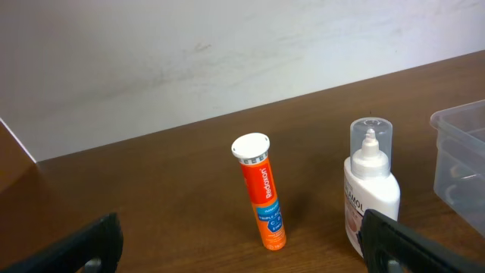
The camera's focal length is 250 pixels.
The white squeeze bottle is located 15 cm from the end effector's fingertips.
